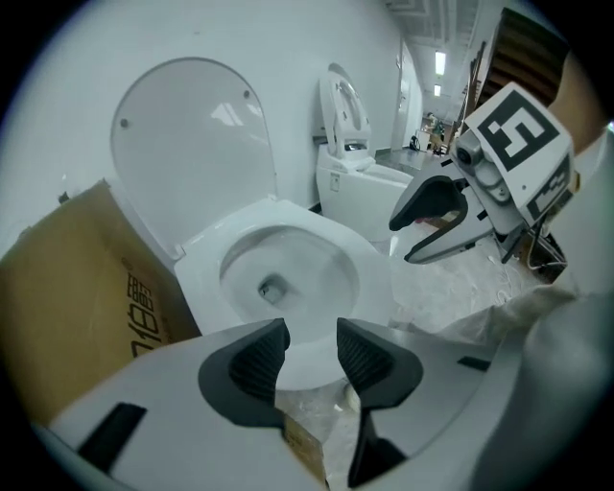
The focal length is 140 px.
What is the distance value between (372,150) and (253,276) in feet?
6.46

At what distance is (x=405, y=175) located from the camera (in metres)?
0.78

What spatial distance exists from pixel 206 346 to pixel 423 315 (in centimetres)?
84.2

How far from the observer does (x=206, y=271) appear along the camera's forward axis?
10.11 inches

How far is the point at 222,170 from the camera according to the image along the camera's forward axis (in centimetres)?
29.2

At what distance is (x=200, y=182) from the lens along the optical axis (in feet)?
0.88

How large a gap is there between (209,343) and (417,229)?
1376mm

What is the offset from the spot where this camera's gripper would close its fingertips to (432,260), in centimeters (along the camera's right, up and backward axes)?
(12.6, 3.9, -2.2)

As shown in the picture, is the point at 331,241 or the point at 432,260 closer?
the point at 432,260

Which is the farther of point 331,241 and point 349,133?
point 349,133

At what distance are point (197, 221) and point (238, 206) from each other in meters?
0.11

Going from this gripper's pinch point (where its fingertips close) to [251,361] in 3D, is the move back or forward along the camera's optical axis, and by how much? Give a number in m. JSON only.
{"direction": "back", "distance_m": 0.041}

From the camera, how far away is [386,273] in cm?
26.0

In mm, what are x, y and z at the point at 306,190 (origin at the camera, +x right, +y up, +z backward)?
(-25, 385, -936)

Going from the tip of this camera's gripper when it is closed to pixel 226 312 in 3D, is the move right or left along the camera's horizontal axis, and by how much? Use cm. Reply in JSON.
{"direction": "left", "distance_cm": 14.7}

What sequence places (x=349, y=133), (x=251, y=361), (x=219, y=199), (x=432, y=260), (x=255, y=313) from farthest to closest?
(x=349, y=133) → (x=255, y=313) → (x=219, y=199) → (x=432, y=260) → (x=251, y=361)

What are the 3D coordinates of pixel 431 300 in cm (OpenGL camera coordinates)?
(64.3, -28.4, -61.5)

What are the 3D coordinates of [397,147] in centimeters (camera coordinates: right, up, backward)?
(180.8, 208.3, -238.4)

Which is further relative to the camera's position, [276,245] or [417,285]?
[417,285]

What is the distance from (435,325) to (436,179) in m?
0.76

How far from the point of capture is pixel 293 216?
0.39 meters

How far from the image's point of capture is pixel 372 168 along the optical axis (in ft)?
2.86

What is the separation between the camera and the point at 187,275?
0.791 ft

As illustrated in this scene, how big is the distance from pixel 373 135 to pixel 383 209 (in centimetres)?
139.8

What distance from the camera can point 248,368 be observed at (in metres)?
0.07

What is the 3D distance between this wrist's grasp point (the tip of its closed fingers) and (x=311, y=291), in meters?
0.33

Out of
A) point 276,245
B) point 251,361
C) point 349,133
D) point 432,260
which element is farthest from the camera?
point 349,133
